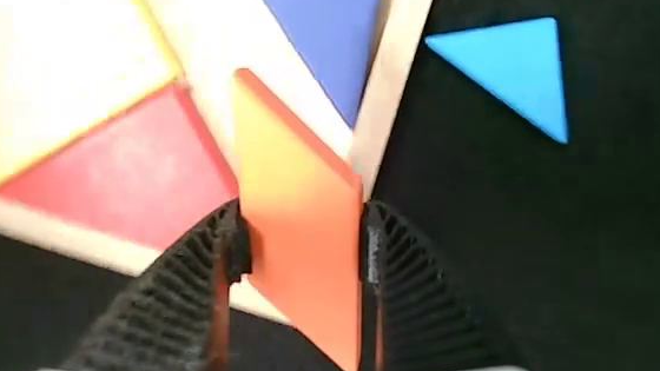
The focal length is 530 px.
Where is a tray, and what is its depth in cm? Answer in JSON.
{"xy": [411, 25], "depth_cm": 14.6}
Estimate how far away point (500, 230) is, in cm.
16.0
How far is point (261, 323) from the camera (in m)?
0.174
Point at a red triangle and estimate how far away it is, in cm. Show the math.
Position in the image: (109, 174)
Endpoints: (86, 134), (156, 248)
Size in the image = sqrt((156 - 86)**2 + (248 - 134)**2) = 134 px
Actual size ~ 4.1 cm
Depth = focal length * actual size / size in the image = 530 * 4.1 / 134 = 16.2 cm
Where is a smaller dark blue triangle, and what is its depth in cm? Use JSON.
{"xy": [310, 2], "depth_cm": 14.6}
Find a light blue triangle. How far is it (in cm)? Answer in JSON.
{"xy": [509, 68], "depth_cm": 14.5}
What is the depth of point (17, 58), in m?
0.160
